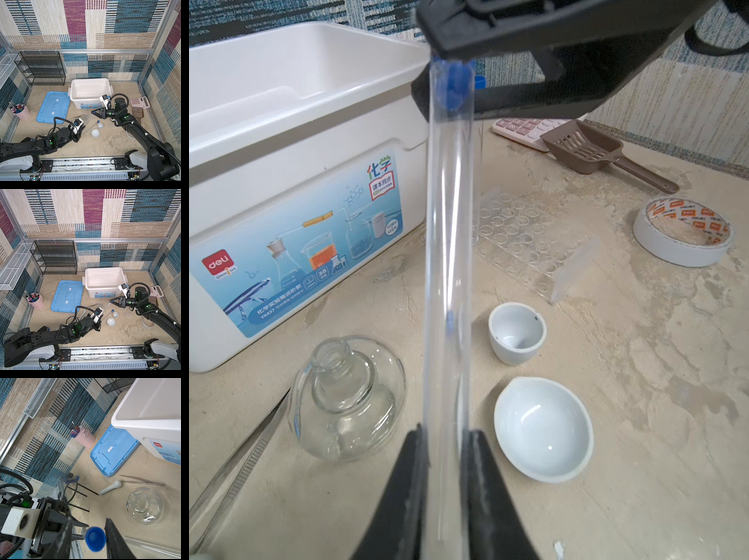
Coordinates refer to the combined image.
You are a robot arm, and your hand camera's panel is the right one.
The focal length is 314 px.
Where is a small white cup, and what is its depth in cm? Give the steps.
Position in the image: (516, 332)
Endpoints: (490, 344), (542, 318)
Span in the image = √((542 − 490)² + (344 − 318)²) = 58 px
Real span ≈ 4.8 cm
Distance from the camera = focal length × real span / span in the image = 314 × 4.8 / 58 = 26.0 cm
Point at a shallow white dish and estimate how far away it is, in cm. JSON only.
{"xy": [543, 430], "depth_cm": 22.4}
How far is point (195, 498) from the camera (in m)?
0.213
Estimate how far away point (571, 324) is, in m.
0.293
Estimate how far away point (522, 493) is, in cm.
20.8
